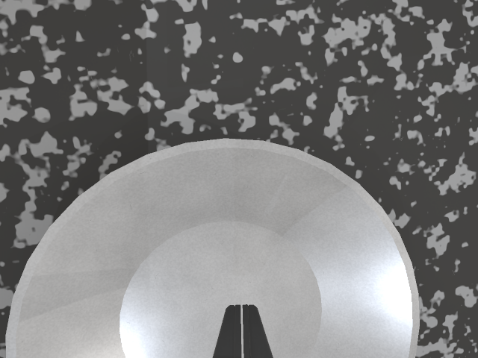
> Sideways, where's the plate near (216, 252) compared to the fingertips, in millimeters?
10 mm left
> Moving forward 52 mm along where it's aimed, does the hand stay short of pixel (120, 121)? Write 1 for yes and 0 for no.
0
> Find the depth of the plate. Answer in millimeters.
141 mm
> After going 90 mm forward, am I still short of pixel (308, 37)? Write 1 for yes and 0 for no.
0
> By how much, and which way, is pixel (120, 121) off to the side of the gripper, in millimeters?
45 mm left
